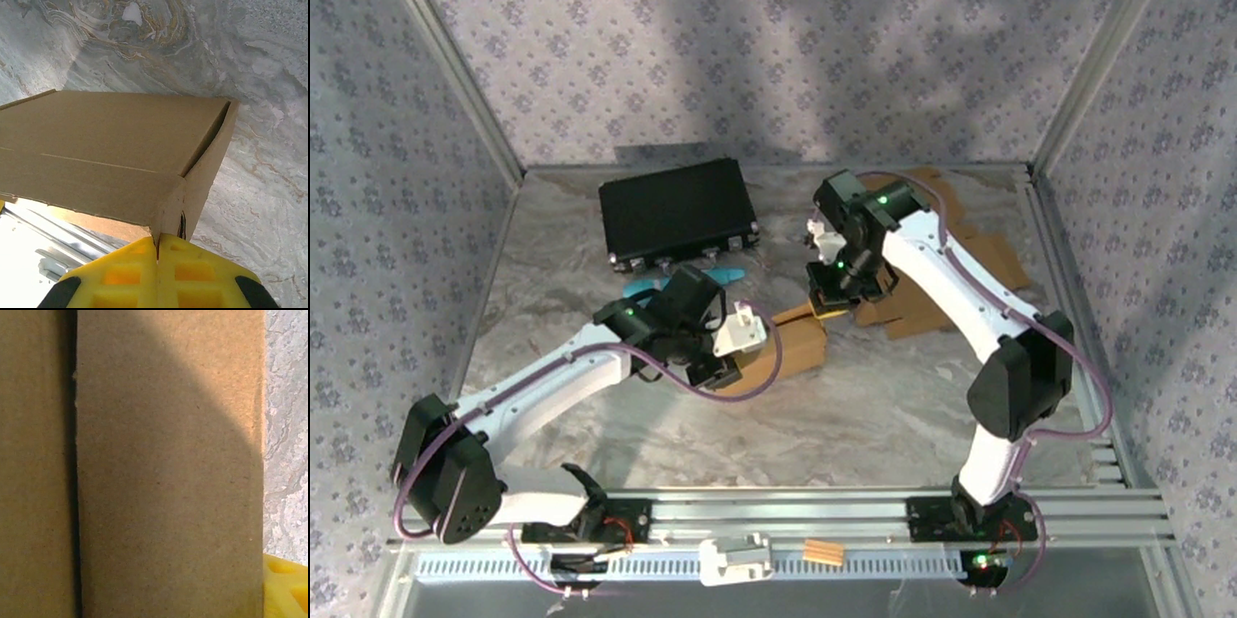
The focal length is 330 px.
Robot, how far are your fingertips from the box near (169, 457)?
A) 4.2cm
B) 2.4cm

A) 4.2cm

